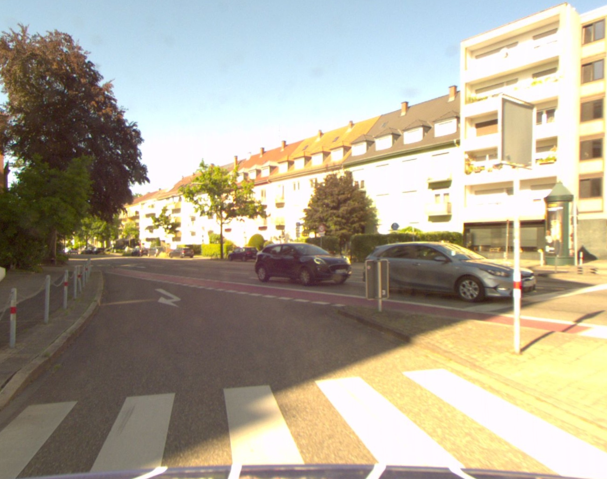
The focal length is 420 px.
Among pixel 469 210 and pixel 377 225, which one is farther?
pixel 377 225

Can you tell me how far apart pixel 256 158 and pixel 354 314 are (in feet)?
209

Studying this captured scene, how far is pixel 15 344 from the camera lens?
248 inches

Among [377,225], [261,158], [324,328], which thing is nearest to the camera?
[324,328]

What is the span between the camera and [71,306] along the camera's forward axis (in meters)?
10.6

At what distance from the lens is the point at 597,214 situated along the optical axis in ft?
113

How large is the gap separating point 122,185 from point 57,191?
7.63 meters

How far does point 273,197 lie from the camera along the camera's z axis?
2283 inches

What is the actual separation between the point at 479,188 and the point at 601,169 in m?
7.75

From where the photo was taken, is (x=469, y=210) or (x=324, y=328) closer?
(x=324, y=328)

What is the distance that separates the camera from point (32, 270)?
21233 mm

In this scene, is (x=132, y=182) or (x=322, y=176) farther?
(x=322, y=176)

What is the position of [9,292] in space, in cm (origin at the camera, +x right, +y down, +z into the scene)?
(-1015, 181, 1312)

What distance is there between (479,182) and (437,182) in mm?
3733

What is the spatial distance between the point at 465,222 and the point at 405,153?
9100 millimetres

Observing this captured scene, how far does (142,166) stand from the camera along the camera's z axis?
34.4 metres

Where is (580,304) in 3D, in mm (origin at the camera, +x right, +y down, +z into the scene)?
(6425, 1571, 11257)

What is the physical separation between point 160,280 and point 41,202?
8266 millimetres

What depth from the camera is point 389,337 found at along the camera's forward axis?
6855 mm

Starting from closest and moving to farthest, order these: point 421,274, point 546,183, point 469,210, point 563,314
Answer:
point 563,314
point 421,274
point 546,183
point 469,210

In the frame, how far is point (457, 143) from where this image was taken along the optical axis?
39165 mm

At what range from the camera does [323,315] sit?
9309mm

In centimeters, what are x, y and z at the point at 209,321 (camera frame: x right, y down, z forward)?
(-209, 180, 898)
